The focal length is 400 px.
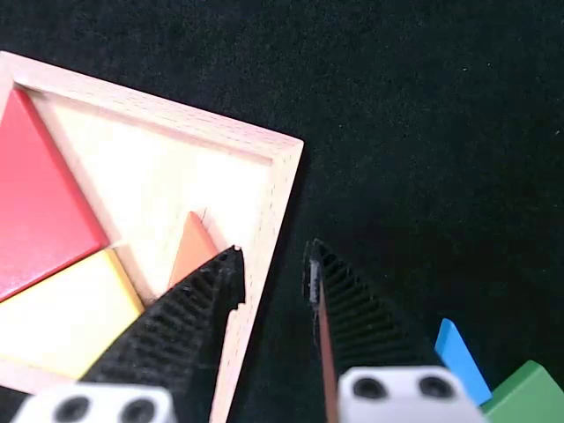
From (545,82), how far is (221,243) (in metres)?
0.153

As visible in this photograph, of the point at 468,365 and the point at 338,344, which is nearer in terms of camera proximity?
the point at 338,344

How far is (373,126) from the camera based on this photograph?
168 mm

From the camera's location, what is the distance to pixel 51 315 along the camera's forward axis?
0.514ft

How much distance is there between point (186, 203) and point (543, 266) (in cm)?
15.1

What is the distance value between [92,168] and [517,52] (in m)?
0.184

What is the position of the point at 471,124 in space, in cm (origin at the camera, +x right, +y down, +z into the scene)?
(8.2, -3.4, 16.9)

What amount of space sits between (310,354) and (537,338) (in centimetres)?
9.5

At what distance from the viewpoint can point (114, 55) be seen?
166 mm

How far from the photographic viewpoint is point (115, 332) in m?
0.157

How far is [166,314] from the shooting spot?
100 millimetres

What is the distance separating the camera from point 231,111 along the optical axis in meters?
0.167

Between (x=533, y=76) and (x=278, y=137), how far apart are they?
0.367ft

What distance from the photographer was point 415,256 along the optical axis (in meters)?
0.167

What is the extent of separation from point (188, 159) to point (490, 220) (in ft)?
0.421

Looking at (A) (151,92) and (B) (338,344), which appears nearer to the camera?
(B) (338,344)

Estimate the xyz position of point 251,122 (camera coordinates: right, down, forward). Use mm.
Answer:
(-11, -35, 167)

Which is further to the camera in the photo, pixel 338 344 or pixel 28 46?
pixel 28 46

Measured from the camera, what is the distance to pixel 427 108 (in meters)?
0.169

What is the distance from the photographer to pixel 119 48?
6.55 inches

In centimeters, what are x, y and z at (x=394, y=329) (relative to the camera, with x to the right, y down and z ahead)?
(2.8, 2.9, 9.5)
